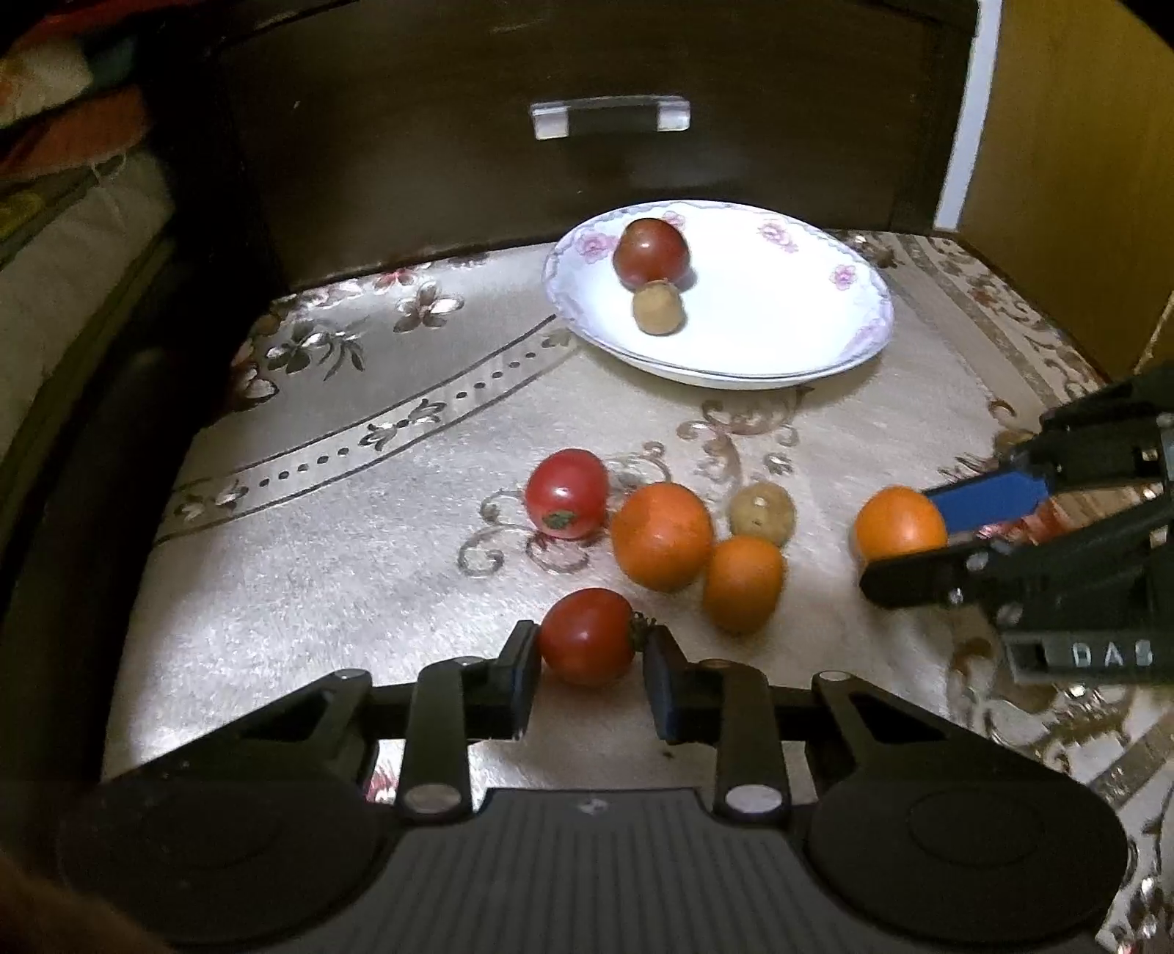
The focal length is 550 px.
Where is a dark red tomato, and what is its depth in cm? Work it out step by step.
Pixel: (569, 485)
Edge pixels: (561, 538), (571, 448)
Size in pixels = √((571 − 561)² + (538 − 448)²) = 91 px
Physical size ≈ 3.2 cm
Distance from the camera = focal length × physical size / size in pixels = 550 × 3.2 / 91 = 19.3 cm
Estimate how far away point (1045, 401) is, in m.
0.233
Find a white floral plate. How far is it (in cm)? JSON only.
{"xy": [784, 306], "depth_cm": 27.7}
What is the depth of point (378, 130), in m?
0.244
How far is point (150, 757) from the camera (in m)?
0.139
